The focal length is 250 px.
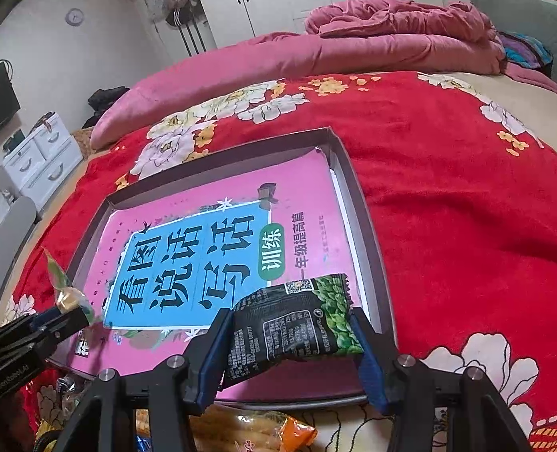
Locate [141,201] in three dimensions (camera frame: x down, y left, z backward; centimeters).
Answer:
(-3.6, 17.6, -28.2)

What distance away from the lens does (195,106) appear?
497 mm

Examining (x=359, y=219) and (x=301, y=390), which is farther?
(x=359, y=219)

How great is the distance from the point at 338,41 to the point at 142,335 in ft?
2.17

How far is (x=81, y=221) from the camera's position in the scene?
0.32 m

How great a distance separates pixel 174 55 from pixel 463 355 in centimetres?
365.3

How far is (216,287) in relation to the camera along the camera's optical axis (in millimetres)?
171

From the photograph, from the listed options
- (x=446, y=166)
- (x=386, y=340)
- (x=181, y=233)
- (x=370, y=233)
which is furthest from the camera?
(x=181, y=233)

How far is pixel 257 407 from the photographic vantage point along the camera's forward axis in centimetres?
8.5

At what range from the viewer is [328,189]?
0.661 feet

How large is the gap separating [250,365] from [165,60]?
144.05 inches

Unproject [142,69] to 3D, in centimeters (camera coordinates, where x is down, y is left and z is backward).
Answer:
(-191.4, 163.1, -215.9)

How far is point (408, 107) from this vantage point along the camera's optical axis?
0.855ft

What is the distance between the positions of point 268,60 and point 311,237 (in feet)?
1.72

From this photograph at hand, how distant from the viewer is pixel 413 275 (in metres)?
0.14

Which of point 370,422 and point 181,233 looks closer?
point 370,422

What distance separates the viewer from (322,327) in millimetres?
93

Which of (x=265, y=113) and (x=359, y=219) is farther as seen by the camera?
(x=265, y=113)

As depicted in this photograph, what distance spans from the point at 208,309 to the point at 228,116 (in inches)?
13.51

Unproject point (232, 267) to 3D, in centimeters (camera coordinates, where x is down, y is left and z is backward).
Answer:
(3.0, 3.4, -17.9)

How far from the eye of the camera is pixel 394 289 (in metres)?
0.13

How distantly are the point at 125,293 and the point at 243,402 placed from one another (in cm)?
15.4

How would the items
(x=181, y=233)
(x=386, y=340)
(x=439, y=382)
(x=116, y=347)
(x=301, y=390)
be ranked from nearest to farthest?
1. (x=439, y=382)
2. (x=386, y=340)
3. (x=301, y=390)
4. (x=116, y=347)
5. (x=181, y=233)
